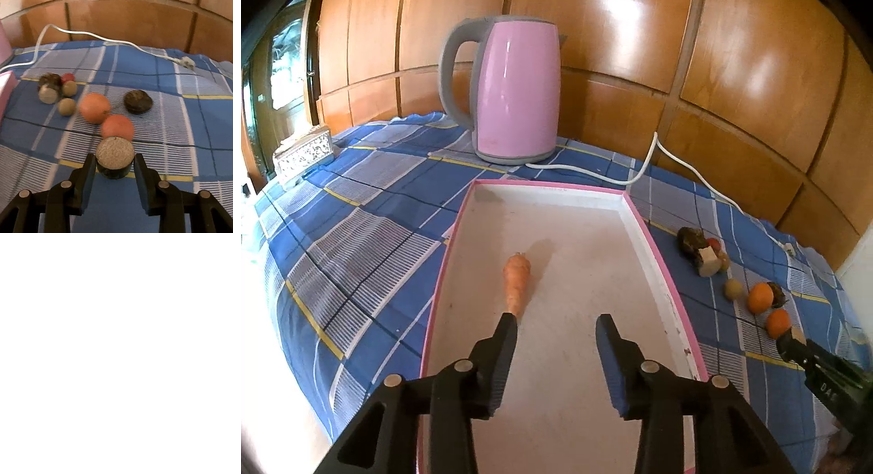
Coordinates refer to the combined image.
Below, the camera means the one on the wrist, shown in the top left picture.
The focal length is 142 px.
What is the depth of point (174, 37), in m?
0.353
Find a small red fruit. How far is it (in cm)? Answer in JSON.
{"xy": [68, 77], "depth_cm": 23.5}
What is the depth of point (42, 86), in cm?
22.2
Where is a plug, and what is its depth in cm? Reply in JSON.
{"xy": [186, 62], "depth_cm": 28.5}
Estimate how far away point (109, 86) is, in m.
0.248
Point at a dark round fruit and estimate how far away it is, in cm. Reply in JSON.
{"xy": [138, 101], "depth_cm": 19.7}
